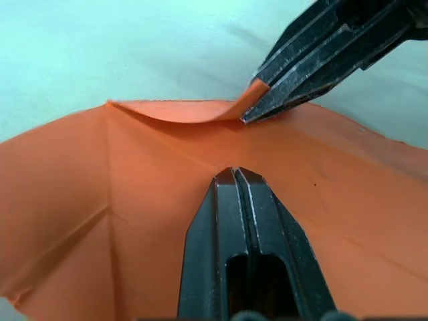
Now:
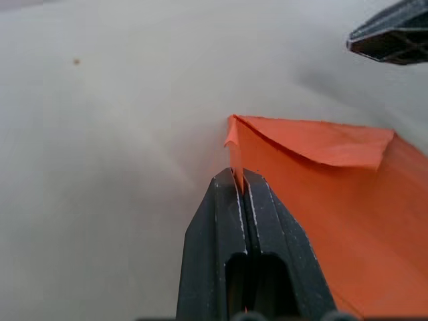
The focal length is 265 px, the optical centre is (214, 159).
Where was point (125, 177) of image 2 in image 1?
out of view
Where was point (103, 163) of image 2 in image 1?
out of view
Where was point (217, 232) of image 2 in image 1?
on the gripper
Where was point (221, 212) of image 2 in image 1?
on the gripper
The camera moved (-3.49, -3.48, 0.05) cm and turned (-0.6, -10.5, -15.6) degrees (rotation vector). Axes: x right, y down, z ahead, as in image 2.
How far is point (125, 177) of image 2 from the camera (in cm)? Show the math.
Same point in image 1: out of view, so can't triangulate
Depth ≈ 12.8 cm
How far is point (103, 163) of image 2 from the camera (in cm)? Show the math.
Same point in image 1: out of view, so can't triangulate
Depth ≈ 13.1 cm
